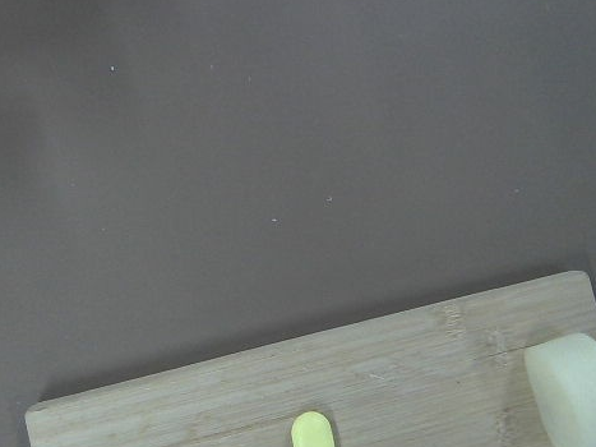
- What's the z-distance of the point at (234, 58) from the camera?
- It's 0.36m away.
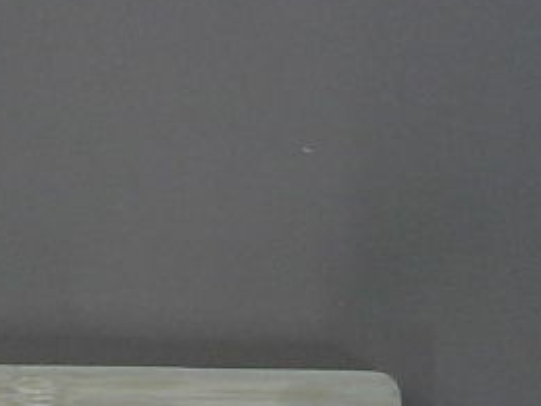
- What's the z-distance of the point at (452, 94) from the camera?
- It's 0.25m away.
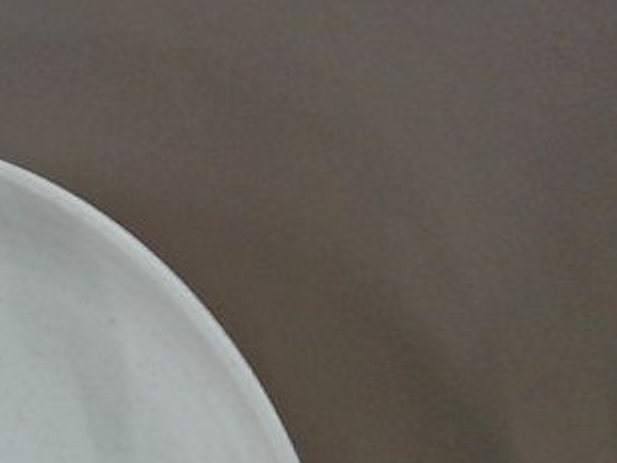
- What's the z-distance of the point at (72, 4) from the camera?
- It's 0.20m away.
